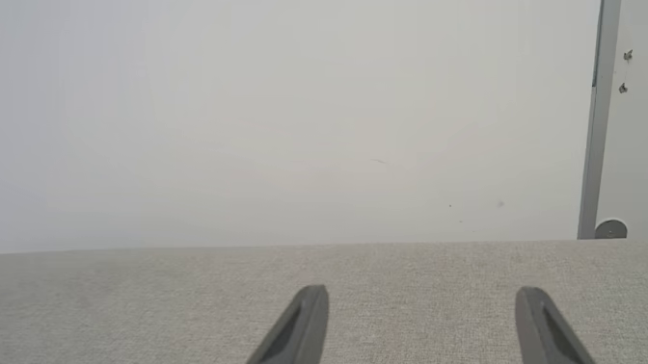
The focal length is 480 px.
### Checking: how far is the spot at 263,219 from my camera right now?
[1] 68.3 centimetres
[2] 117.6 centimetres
[1]

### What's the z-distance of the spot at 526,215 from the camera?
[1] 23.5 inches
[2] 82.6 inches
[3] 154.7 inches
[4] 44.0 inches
[1]

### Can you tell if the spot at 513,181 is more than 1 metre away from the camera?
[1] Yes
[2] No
[2]

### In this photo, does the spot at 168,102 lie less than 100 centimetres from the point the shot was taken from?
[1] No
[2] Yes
[2]

